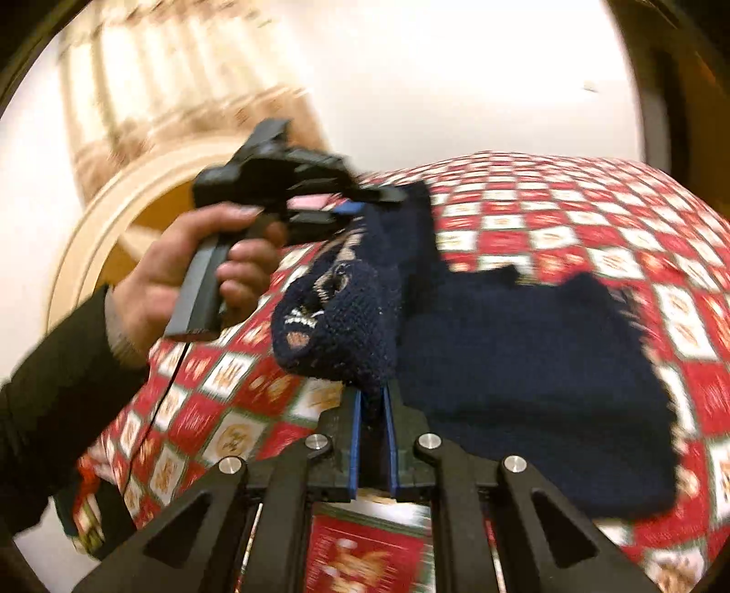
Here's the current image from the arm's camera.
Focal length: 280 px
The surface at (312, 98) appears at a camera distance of 152.6 centimeters.
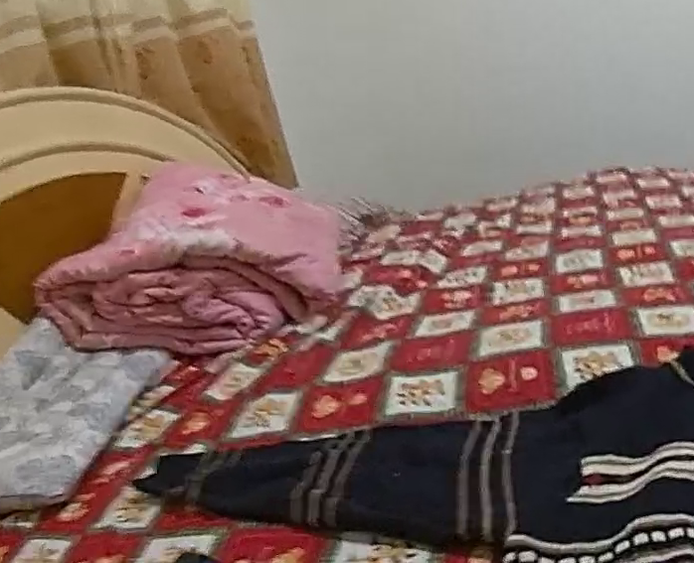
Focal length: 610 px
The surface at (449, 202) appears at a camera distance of 225.9 centimeters.
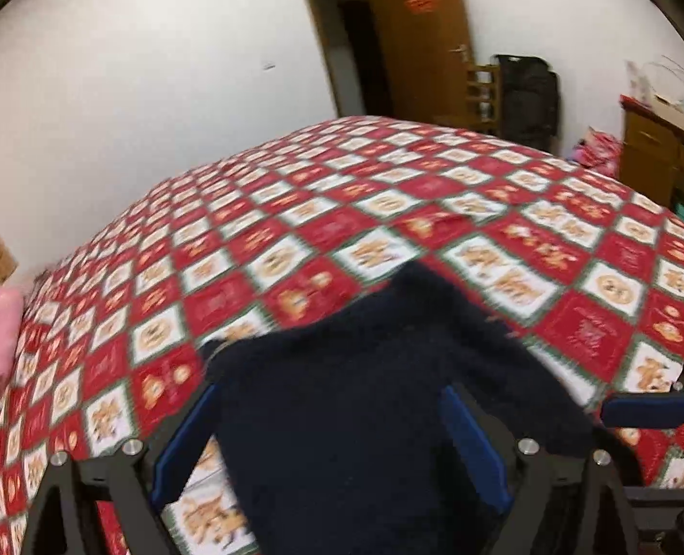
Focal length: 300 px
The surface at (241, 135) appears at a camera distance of 177.3 centimeters.
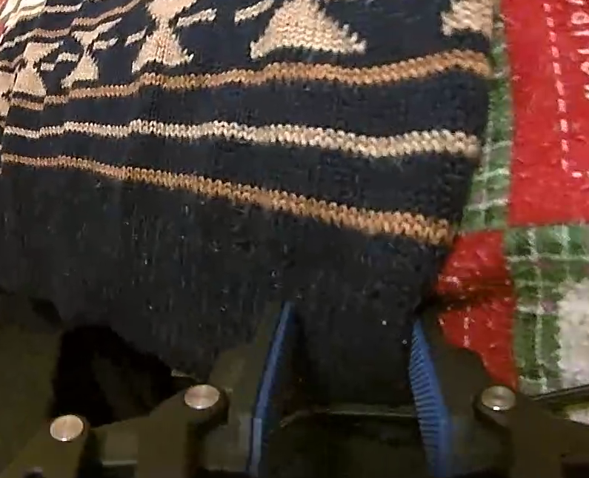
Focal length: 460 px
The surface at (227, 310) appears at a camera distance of 14.0 centimeters.
